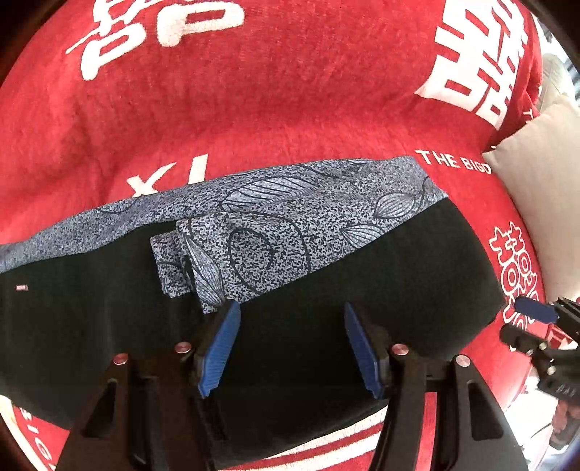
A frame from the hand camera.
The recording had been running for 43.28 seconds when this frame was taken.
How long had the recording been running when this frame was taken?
The recording had been running for 43.28 seconds.
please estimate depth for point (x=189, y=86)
13.6 cm
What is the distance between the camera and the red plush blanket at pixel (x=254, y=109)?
18.3 cm
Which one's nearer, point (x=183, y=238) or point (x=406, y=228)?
point (x=183, y=238)
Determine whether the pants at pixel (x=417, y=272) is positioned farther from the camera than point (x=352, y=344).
yes
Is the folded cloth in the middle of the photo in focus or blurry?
Mostly in focus
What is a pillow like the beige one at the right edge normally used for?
It is normally used to support or cushion someone's head or body.
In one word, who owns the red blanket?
I can't tell who owns it from the photo.
